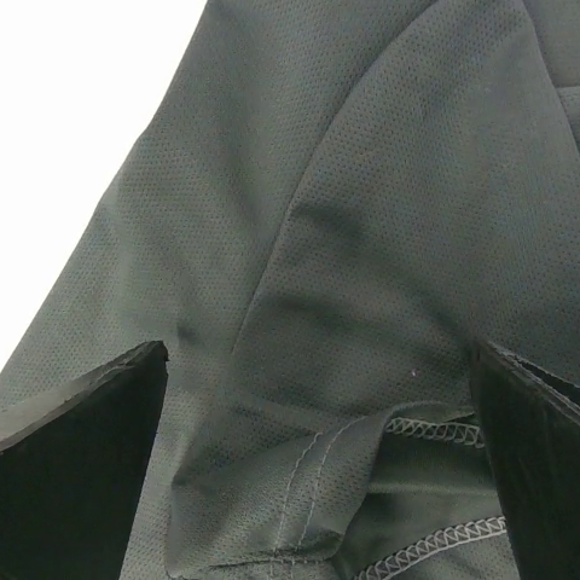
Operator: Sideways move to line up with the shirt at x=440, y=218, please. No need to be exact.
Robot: 4 cm right
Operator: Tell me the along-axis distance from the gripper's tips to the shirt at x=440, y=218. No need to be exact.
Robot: 3 cm
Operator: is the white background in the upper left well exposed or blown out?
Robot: blown out to pure white
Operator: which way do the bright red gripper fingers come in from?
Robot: The gripper fingers are black, not red, and they come in from the lower left and lower right.
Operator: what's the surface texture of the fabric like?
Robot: fine dimpled mesh knit
